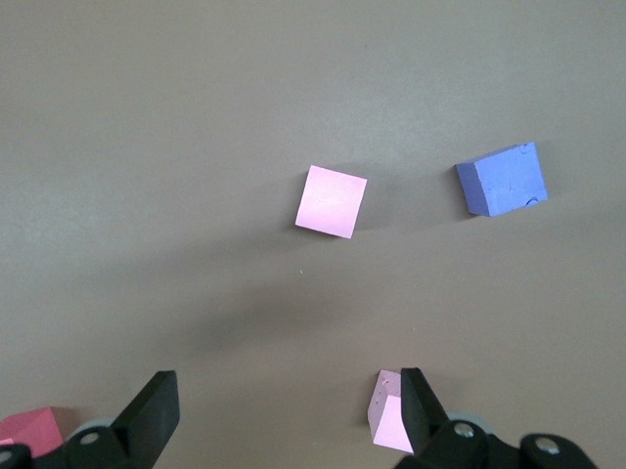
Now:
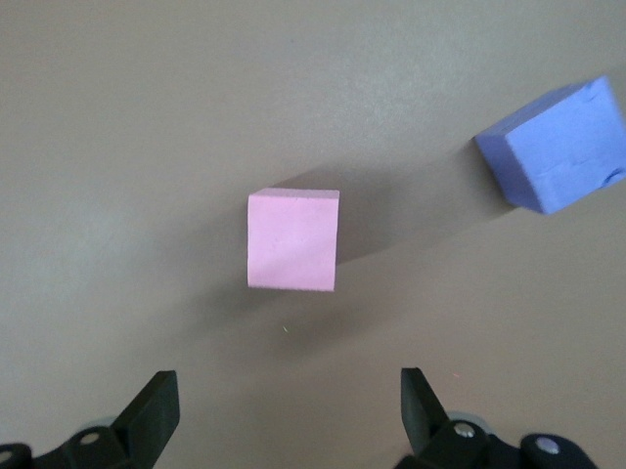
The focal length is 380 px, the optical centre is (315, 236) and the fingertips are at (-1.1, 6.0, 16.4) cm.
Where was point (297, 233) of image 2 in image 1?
[336, 195]
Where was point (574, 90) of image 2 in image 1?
[517, 145]
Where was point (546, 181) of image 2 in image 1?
[493, 195]
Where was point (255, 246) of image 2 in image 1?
[307, 199]
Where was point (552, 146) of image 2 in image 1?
[499, 175]
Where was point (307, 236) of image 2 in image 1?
[342, 199]
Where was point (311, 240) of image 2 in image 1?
[344, 202]
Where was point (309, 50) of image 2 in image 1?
[362, 85]
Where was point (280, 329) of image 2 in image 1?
[298, 271]
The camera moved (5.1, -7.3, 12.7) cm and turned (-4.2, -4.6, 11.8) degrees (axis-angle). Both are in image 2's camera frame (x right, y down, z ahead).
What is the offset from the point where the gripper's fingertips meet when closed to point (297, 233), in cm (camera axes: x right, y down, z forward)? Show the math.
In image 1: (336, 195)
Lens distortion: small
Corrected for the turn = (336, 195) rotated by (4.2, 4.6, -11.8) degrees = (355, 160)
Shift in y = 160 − 233 = -73 px
Pixels from centre = 160 − 236 = -76 px
Depth = (focal length × move down − pixels from centre × move ahead) / shift = (380 × (-7.3) − (-76) × 12.7) / (-73) = (-2774 − (-965.2)) / (-73) = -1808.8 / (-73) = 24.8 cm
Right of the camera = (x − centre x) × depth / focal length = (297 − 315) × 24.8 / 380 = -1.2 cm
Down from the camera = (y − centre y) × depth / focal length = (233 − 236) × 24.8 / 380 = -0.2 cm
From the fingertips = (right, down, depth) − fingertips = (-1.2, -0.2, 24.8) − (-1.1, 6.0, 16.4) = (-0.1, -6.2, 8.4) cm
Between the fingers? no
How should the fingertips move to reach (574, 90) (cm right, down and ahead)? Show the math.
In image 1: (517, 145)
Lens distortion: small
Corrected for the turn = (517, 145) rotated by (4.2, 4.6, -11.8) degrees = (536, 64)
Shift in x = 536 − 574 = -38 px
Pixels from centre = 536 − 315 = 221 px
Depth = (focal length × move right − pixels from centre × move ahead) / shift = (380 × 5.1 − 221 × 12.7) / (-38) = (1938 − 2806.7) / (-38) = -868.7 / (-38) = 22.9 cm
Right of the camera ≈ 15.9 cm
Down from the camera ≈ -8.9 cm
From the fingertips = (right, down, depth) − fingertips = (15.9, -8.9, 22.9) − (-1.1, 6.0, 16.4) = (17.0, -14.9, 6.5) cm
Between the fingers? no
